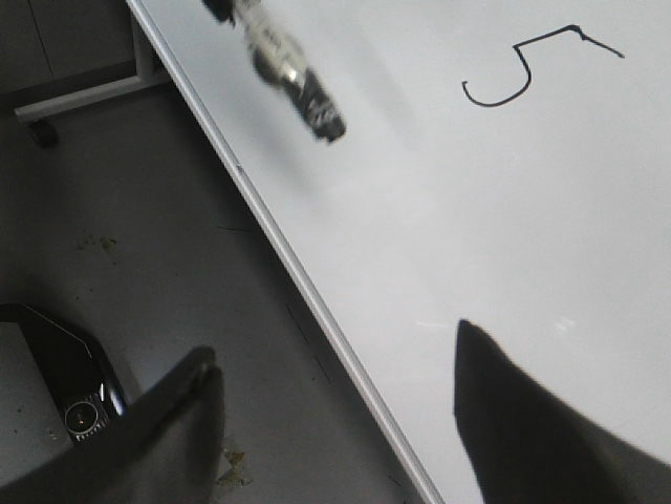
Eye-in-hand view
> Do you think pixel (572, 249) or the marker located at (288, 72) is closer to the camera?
The marker located at (288, 72).
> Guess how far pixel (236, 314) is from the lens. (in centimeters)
About 116.4 centimeters.
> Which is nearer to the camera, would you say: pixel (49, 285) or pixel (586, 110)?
Pixel (586, 110).
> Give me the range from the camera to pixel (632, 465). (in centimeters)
About 6.6 centimeters.
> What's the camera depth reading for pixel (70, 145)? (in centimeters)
About 123.3 centimeters.
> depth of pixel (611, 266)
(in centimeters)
About 34.0 centimeters.
